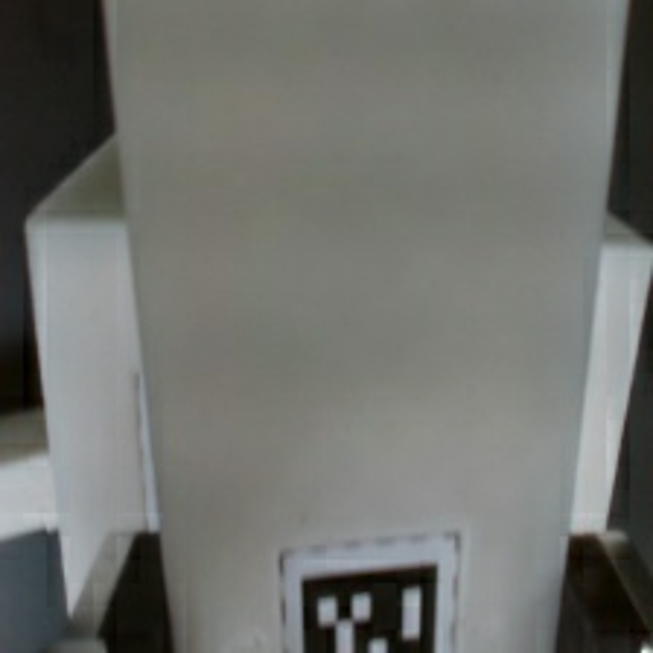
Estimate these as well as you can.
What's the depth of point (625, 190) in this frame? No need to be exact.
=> Approximately 23 centimeters.
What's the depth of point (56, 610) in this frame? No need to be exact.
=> Approximately 25 centimeters.
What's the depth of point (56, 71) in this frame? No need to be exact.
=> Approximately 20 centimeters.
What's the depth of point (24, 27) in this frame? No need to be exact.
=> Approximately 19 centimeters.
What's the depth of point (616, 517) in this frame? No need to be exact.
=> Approximately 27 centimeters.
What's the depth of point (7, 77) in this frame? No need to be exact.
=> Approximately 20 centimeters.
